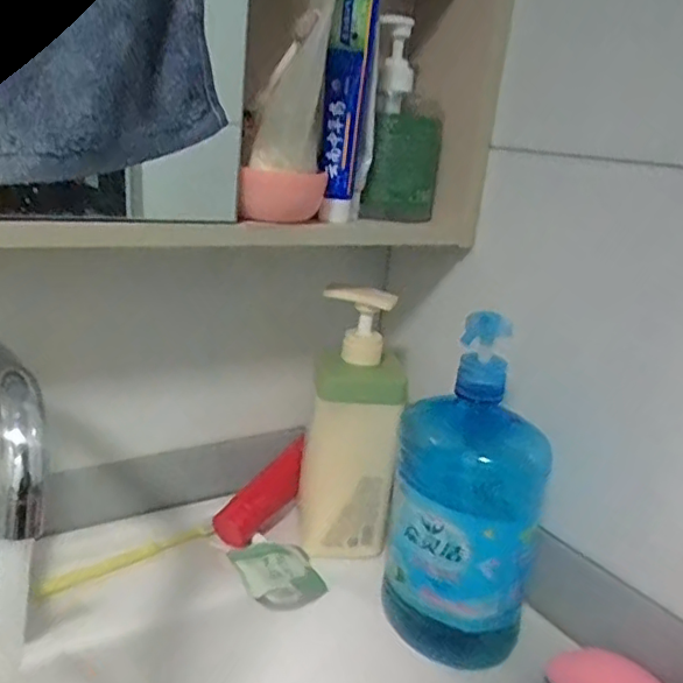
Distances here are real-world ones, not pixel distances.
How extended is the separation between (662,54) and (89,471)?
1.734 feet

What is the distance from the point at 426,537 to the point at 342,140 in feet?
0.990

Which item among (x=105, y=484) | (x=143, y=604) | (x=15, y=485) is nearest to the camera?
(x=15, y=485)

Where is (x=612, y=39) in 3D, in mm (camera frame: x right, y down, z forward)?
(182, -203, 448)

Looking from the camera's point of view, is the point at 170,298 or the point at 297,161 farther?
the point at 170,298

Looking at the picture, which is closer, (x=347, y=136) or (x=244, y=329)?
(x=347, y=136)

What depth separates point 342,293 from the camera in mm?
561

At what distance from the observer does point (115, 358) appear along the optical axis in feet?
1.952

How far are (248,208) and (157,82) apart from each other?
0.340 ft

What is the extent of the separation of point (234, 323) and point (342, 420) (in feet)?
0.476

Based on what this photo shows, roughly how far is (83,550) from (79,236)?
0.287 meters

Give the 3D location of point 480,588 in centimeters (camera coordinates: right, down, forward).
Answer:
(9.9, 17.5, 47.3)

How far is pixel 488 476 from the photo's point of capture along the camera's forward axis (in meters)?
0.461

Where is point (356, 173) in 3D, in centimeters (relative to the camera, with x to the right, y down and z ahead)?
(1.1, -13.3, 52.6)

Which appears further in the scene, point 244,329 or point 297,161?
point 244,329

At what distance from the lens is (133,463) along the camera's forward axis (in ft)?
1.974

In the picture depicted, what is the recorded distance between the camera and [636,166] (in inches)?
18.35

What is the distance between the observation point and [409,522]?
494mm

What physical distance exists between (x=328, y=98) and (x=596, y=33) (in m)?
0.195

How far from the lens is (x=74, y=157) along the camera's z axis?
1.215 ft

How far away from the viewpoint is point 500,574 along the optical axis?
1.528ft

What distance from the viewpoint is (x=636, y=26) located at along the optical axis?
0.402 m

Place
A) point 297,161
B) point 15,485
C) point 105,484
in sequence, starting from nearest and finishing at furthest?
point 15,485
point 297,161
point 105,484
